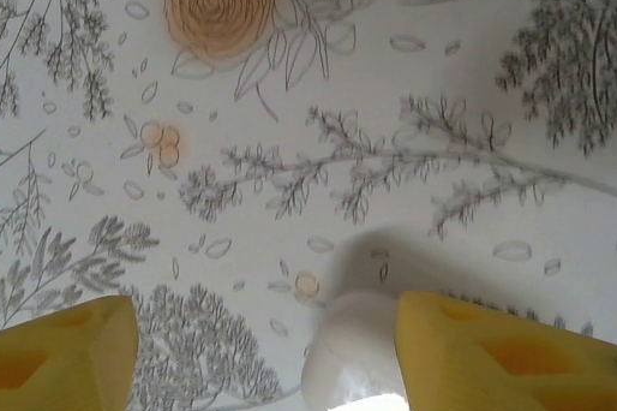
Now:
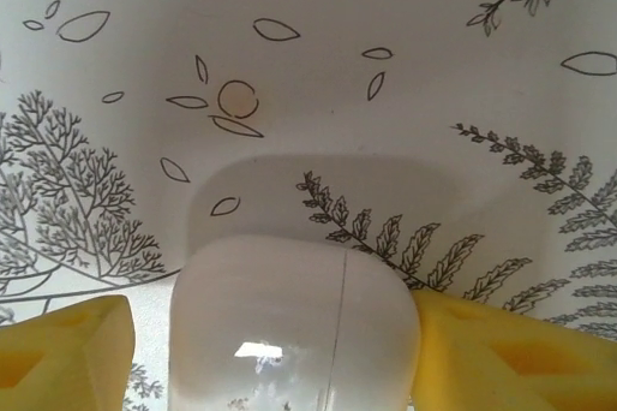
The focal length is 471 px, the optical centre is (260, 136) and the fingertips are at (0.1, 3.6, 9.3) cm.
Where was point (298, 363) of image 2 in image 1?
out of view
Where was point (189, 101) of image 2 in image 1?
[279, 288]
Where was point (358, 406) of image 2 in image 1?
out of view
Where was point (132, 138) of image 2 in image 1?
[251, 310]
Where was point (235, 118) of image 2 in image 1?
[307, 296]
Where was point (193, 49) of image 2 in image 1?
[277, 258]
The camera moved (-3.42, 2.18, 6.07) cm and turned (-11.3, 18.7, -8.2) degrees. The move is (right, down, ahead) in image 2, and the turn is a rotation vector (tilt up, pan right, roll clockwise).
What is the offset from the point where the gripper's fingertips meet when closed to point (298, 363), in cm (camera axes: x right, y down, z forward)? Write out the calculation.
Same point in image 1: out of view, so can't triangulate
Estimated depth ≈ 7.7 cm
Right of the camera = (x - centre x) * depth / focal length = (298 - 260) * 7.7 / 471 = 0.6 cm
Down from the camera = (y - centre y) * depth / focal length = (363 - 136) * 7.7 / 471 = 3.7 cm
Offset = (right, down, depth) - fingertips = (0.6, 3.7, 7.7) - (0.1, 3.6, 9.3) = (0.5, 0.1, -1.6) cm
Is that point where the fingertips would close? yes
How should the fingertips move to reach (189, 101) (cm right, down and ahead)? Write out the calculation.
Same point in image 1: (279, 288)
Lens distortion: small
Corrected for the turn = (279, 288) rotated by (11.3, -18.7, 8.2) degrees = (108, 185)
Parallax in y = 185 - 101 = 84 px
Pixels from centre = 185 - 136 = 49 px
Depth = (focal length * move down - pixels from centre * move ahead) / parallax = (471 * 2.18 - 49 * 6.07) / 84 = (1026.78 - 297.43) / 84 = 729.35 / 84 = 8.7 cm
Right of the camera = (x - centre x) * depth / focal length = (189 - 260) * 8.7 / 471 = -1.3 cm
Down from the camera = (y - centre y) * depth / focal length = (101 - 136) * 8.7 / 471 = -0.6 cm
Offset = (right, down, depth) - fingertips = (-1.3, -0.6, 8.7) - (0.1, 3.6, 9.3) = (-1.4, -4.2, -0.6) cm
Is that point where the fingertips would close? no
